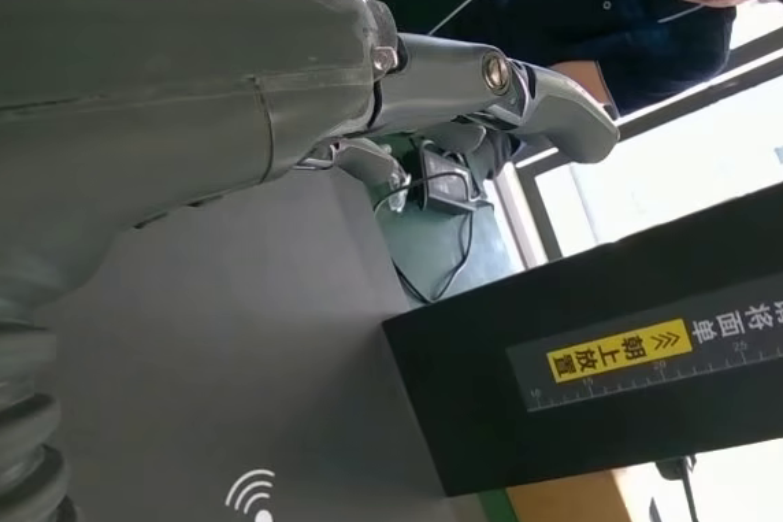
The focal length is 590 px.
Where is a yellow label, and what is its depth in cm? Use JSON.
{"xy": [660, 341], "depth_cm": 35.6}
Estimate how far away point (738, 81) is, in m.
2.282
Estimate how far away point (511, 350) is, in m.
0.399
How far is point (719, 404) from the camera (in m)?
0.349
